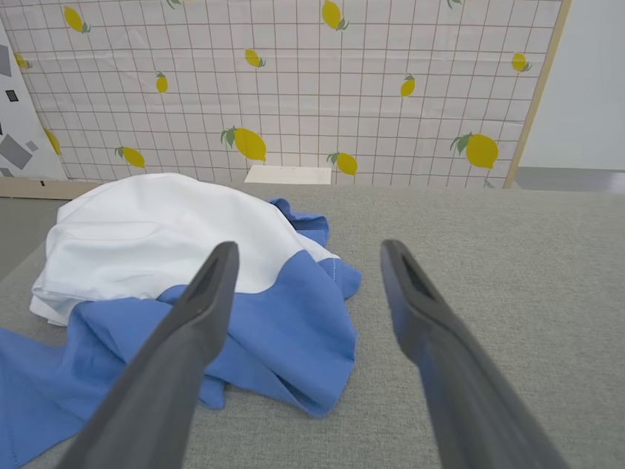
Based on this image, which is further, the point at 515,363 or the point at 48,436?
the point at 515,363

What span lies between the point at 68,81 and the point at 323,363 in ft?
3.225

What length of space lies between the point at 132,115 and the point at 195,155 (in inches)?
7.15

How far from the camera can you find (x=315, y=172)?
919 mm

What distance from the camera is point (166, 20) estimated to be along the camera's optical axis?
755mm

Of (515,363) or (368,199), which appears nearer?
(515,363)

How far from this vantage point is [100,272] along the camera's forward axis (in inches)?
9.13

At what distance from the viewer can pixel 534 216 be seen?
38.2cm

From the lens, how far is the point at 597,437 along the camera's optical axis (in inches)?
7.89

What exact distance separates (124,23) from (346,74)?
1.648 ft

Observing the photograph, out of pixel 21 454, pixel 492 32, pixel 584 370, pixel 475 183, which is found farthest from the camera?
pixel 475 183

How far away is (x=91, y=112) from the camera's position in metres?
0.888

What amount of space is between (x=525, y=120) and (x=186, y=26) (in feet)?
2.577

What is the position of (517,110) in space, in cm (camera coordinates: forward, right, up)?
(82.4, 45.9, 28.0)

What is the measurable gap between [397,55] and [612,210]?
1.776 feet

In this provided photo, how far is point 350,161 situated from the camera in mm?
928

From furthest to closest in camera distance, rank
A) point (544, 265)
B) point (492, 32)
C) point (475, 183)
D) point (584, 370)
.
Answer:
point (475, 183)
point (492, 32)
point (544, 265)
point (584, 370)

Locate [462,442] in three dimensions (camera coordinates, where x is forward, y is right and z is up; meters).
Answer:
(0.063, 0.025, -0.035)

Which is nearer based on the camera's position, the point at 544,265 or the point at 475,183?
the point at 544,265

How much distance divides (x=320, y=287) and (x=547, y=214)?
294 mm

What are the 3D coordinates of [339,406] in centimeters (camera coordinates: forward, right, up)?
(21.8, 1.5, -10.2)

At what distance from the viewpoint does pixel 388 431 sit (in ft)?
0.677

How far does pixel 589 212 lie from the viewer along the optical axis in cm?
39.1
